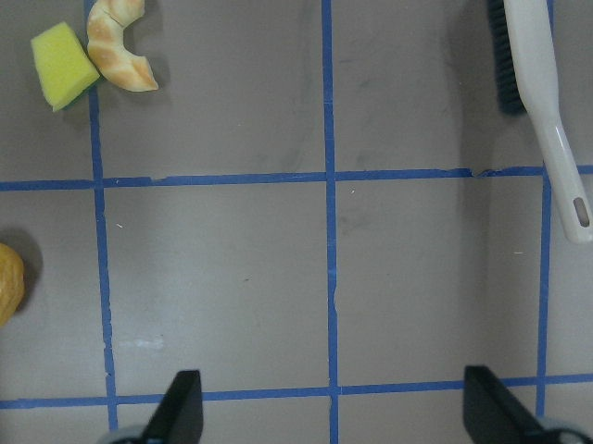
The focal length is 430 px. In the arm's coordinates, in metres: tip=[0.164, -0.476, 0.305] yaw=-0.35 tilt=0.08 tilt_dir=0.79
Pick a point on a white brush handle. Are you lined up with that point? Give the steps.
White brush handle: at (528, 20)
Where the gripper would land: (302, 268)
Error right in the image ~ 0.219 m
Error up in the image ~ 0.241 m
Image right, in the arm's axes = (cos(yaw), sin(yaw)) = (cos(-0.35), sin(-0.35)) = (0.939, -0.343)
Image up, in the arm's axes = (-sin(yaw), cos(yaw)) = (0.343, 0.939)
Move = error right * image right + error up * image up = 0.219 * (0.939, -0.343) + 0.241 * (0.343, 0.939) = (0.288, 0.151) m
Goal = tip + move = (0.164, -0.476) + (0.288, 0.151) = (0.452, -0.325) m
Length of the move = sqrt(0.288**2 + 0.151**2) = 0.325 m
Lined up (within 0.02 m)? 0.325 >= 0.02, so no
